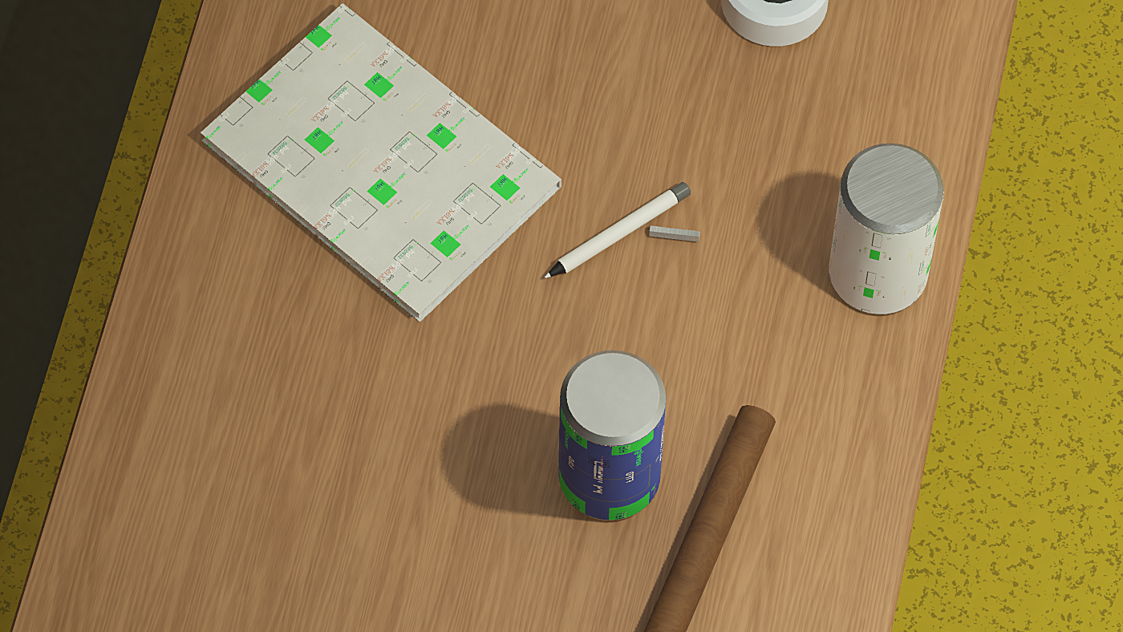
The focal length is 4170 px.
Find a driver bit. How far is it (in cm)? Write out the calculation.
Position in the image: (674, 233)
Edge pixels: (650, 230), (698, 236)
Span in pixels = sqrt((698 - 650)^2 + (236 - 230)^2) = 48 px
True span ≈ 3.3 cm
Distance from the camera = focal length * true span / span in pixels = 4170 * 3.3 / 48 = 286.7 cm
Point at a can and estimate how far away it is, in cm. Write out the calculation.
Position in the image: (611, 435)
Edge pixels: (559, 433), (663, 437)
Span in pixels = sqrt((663 - 559)^2 + (437 - 433)^2) = 104 px
True span ≈ 6.5 cm
Distance from the camera = focal length * true span / span in pixels = 4170 * 6.5 / 104 = 260.6 cm
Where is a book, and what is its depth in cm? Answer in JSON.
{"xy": [381, 161], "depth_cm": 279.5}
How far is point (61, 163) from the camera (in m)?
3.335
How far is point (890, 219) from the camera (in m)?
2.654
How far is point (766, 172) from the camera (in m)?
2.807
